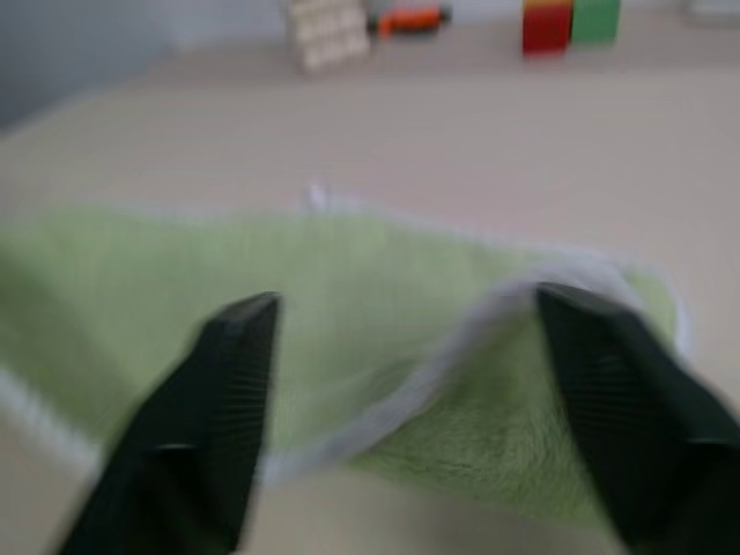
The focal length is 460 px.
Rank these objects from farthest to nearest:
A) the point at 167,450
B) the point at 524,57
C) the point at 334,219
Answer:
1. the point at 524,57
2. the point at 334,219
3. the point at 167,450

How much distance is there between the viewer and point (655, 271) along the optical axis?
0.205 m

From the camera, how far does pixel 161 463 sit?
0.060 metres

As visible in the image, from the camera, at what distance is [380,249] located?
0.263 metres

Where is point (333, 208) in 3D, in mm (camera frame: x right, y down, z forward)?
(-22, -45, 308)

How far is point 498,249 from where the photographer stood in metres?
0.241

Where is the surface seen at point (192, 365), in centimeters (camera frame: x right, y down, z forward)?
(-2.7, 1.4, 7.0)

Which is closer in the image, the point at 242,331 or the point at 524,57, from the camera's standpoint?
the point at 242,331

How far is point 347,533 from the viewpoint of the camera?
126 mm

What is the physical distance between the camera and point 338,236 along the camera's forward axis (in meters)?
0.282

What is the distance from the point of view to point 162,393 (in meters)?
0.066

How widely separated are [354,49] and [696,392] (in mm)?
542

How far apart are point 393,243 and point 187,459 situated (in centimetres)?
21.4

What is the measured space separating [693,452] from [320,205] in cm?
27.3

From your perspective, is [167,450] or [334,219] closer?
[167,450]

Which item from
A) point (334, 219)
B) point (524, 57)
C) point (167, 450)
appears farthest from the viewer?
point (524, 57)

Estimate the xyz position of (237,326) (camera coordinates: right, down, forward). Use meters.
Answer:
(-0.022, 0.009, 0.079)

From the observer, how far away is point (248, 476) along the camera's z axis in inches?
2.95

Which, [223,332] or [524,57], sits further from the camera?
[524,57]

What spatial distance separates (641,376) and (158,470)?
6.9 cm

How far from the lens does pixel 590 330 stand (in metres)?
0.079

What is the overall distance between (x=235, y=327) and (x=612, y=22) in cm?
47.7

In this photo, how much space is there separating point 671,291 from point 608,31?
13.11 inches
